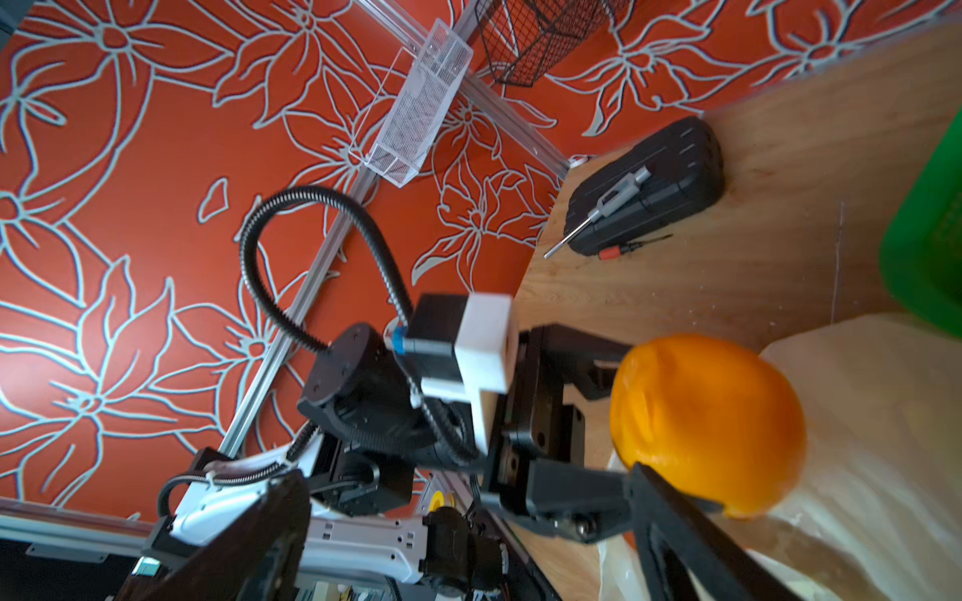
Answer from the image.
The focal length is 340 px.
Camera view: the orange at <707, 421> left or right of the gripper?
right
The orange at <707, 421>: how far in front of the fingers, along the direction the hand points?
approximately 36 mm
